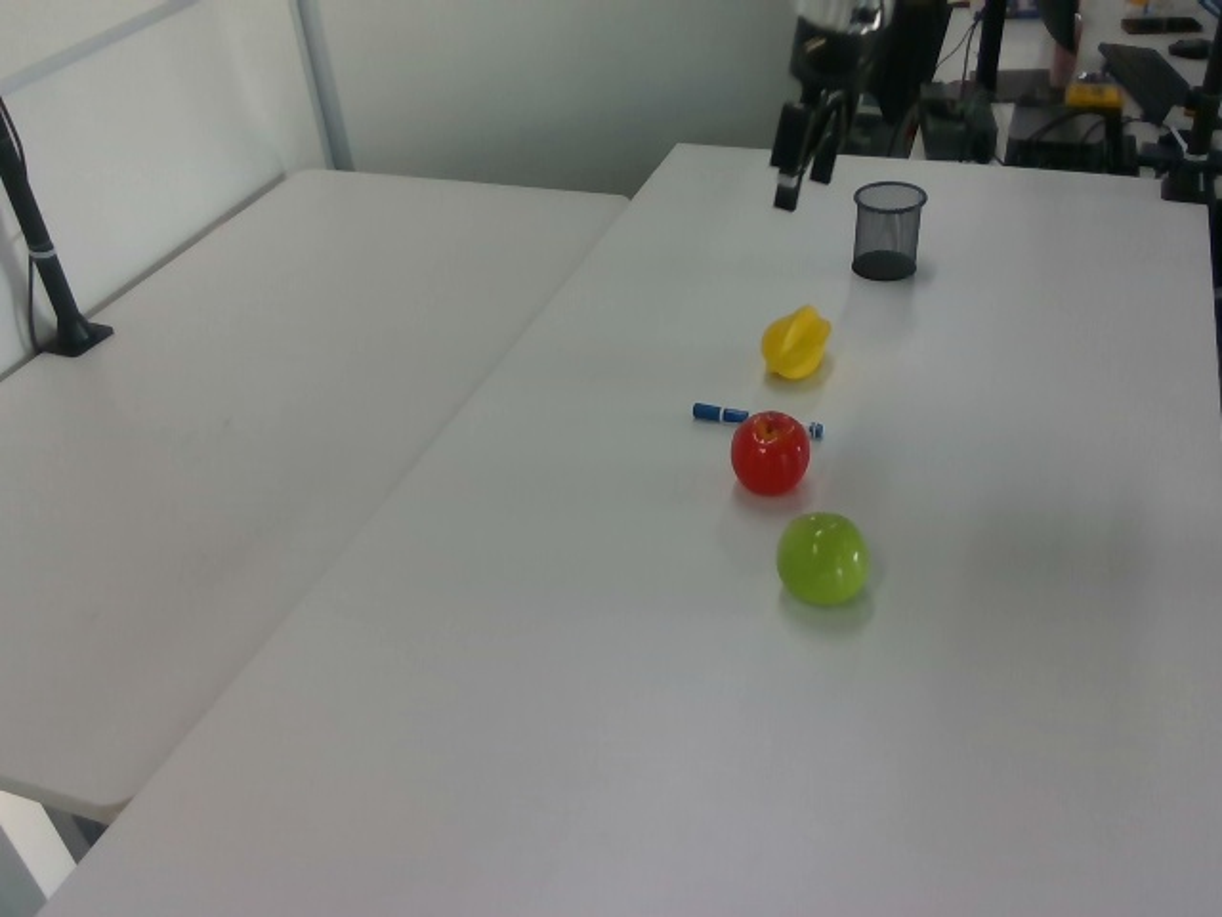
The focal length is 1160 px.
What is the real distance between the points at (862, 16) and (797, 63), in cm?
7.4
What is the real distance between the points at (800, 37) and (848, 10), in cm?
5.5
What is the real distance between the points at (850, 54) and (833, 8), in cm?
4.5
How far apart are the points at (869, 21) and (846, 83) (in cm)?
5.6
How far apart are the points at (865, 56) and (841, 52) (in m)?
0.025
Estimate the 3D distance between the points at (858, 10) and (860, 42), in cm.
3.1
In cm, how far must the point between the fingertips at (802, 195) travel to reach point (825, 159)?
5.0
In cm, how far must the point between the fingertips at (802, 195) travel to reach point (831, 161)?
5.1
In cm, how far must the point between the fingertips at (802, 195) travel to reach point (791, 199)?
5.1
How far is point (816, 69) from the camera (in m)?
1.033
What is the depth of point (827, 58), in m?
1.025
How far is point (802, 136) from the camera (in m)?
1.033
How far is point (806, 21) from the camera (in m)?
1.052
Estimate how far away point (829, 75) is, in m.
1.031
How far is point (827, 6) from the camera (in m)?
0.996
